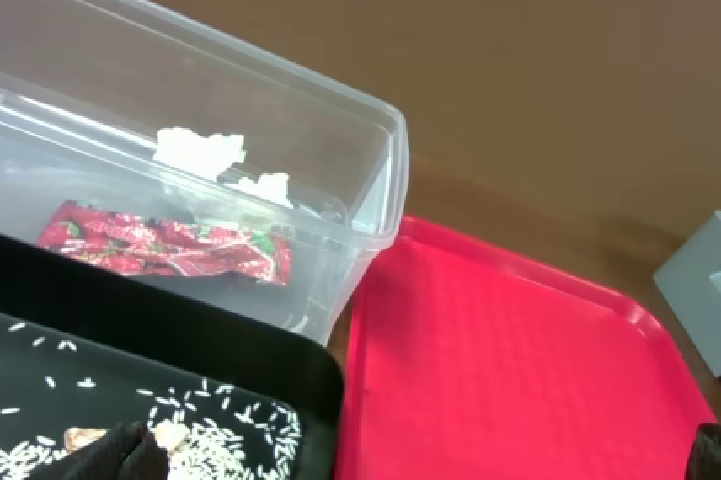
<question>Which way is the red tray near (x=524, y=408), left or right of the gripper jaws?
(a) right (b) left</question>
<answer>a</answer>
<question>fingertips to the red tray, forward component along the gripper's axis only?
(a) 48 millimeters (b) 101 millimeters (c) 23 millimeters (d) 213 millimeters</question>
<answer>d</answer>
